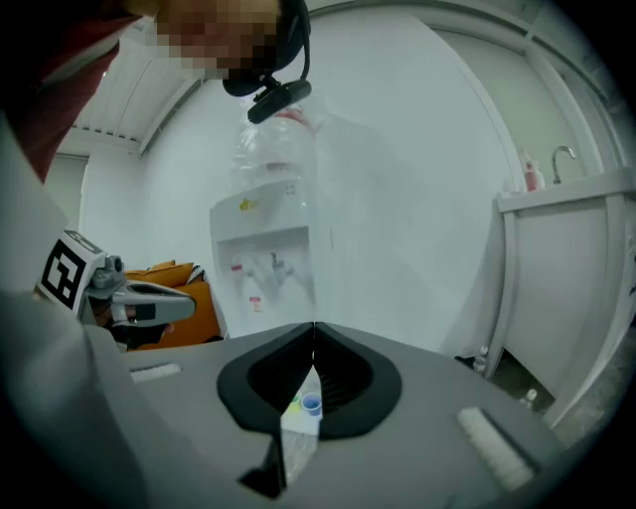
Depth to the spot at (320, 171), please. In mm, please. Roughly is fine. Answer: Approximately 517 mm.
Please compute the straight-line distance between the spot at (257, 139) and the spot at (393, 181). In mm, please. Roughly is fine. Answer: Approximately 453 mm.
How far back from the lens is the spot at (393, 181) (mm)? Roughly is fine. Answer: Approximately 450 mm.
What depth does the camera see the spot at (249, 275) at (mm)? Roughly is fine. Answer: Approximately 349 mm.
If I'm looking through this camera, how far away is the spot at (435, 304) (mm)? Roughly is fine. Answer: Approximately 444 mm.
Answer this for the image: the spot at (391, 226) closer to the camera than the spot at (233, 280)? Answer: No.
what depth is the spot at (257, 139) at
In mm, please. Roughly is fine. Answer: Approximately 368 mm.
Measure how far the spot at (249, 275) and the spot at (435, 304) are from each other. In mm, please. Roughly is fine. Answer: Approximately 621 mm.
